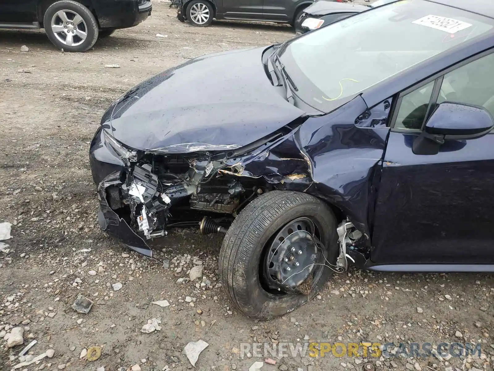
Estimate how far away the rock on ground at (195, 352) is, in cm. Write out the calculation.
Edges: (206, 342), (191, 365)
Real size ≈ 15.1 cm
Size in pixels = √((206 - 191)² + (365 - 342)²) = 27 px
Focal length ≈ 370 px
Distance = focal length × real size / size in pixels = 370 × 15.1 / 27 = 206.9 cm
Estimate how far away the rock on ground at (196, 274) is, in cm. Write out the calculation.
Edges: (195, 265), (195, 279)
Real size ≈ 9.6 cm
Size in pixels = 279 - 265 = 14 px
Distance = focal length × real size / size in pixels = 370 × 9.6 / 14 = 253.7 cm
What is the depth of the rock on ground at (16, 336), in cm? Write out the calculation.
Edges: (15, 327), (15, 346)
Real size ≈ 10.2 cm
Size in pixels = 346 - 327 = 19 px
Distance = focal length × real size / size in pixels = 370 × 10.2 / 19 = 198.6 cm
